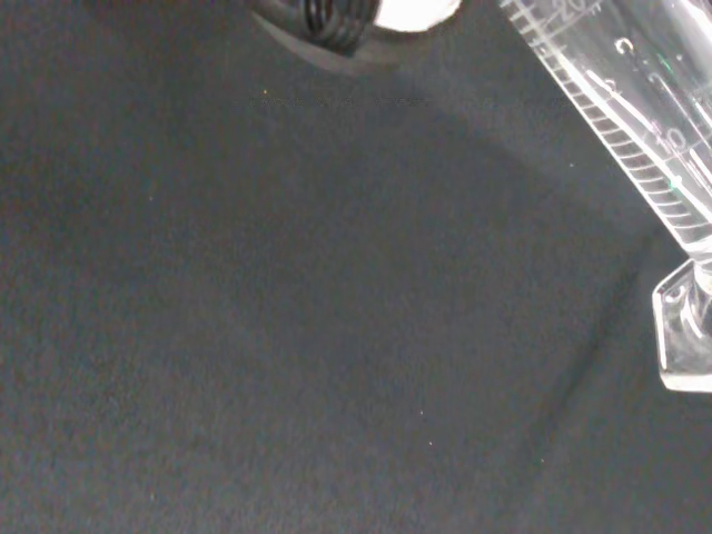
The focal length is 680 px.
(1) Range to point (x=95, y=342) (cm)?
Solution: 24.7
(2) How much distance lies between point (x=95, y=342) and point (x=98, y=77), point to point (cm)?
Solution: 9.5
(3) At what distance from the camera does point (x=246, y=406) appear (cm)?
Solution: 25.8
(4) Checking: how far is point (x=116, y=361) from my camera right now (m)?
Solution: 0.248
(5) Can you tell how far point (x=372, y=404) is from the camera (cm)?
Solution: 26.7
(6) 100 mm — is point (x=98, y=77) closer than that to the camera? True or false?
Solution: false
